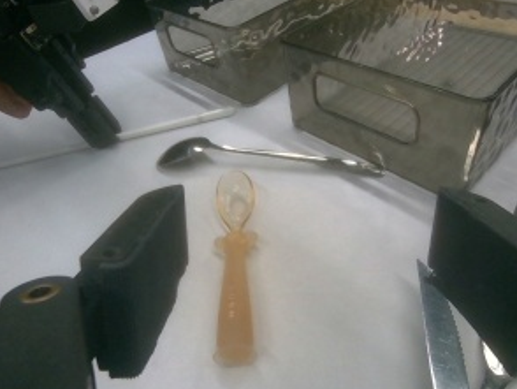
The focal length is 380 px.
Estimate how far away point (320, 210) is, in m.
0.257
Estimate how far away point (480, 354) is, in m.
0.179
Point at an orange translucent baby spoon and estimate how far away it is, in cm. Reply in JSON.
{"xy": [236, 196], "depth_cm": 27.7}
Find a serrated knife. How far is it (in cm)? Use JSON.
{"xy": [440, 331], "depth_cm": 17.4}
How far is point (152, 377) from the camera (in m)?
0.191
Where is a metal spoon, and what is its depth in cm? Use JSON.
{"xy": [190, 148], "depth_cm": 31.9}
